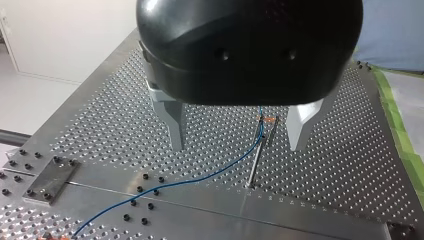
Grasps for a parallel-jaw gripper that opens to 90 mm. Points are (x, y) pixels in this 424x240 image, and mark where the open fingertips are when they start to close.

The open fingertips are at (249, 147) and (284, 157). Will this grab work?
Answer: No

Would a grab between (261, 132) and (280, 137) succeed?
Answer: Yes

